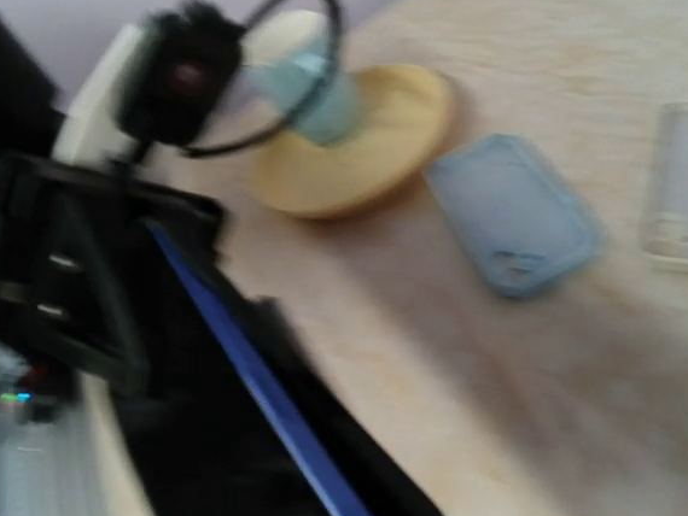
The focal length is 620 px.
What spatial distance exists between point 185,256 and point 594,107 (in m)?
0.40

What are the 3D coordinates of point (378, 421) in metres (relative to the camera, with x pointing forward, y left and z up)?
(0.379, -0.022, -0.102)

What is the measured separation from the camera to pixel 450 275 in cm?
42.9

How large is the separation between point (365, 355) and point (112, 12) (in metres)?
0.51

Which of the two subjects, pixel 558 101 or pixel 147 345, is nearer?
pixel 147 345

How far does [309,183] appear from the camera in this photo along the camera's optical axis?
0.56 meters

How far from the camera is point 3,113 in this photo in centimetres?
25.4

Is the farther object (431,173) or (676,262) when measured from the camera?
(431,173)

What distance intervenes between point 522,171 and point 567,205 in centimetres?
5.4

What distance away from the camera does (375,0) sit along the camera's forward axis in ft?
2.55

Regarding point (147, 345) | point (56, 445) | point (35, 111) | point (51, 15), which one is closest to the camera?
point (147, 345)

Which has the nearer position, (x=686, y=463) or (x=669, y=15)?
(x=686, y=463)

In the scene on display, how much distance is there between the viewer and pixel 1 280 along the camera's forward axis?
225 millimetres

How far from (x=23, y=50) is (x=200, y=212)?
123mm

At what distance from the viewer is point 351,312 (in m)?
0.45

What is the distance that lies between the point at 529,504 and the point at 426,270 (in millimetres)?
187

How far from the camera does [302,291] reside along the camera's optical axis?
0.48 m

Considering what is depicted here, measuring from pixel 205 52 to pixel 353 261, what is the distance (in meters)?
0.29

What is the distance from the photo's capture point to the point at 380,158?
0.54m

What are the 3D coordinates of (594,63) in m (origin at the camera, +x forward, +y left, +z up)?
(0.506, -0.220, 0.171)

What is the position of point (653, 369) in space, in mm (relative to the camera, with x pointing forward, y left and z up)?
(319, -172, -62)

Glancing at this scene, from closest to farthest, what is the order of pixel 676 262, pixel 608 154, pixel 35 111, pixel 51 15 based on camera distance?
pixel 35 111 < pixel 676 262 < pixel 608 154 < pixel 51 15

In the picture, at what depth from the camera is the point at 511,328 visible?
0.38 metres
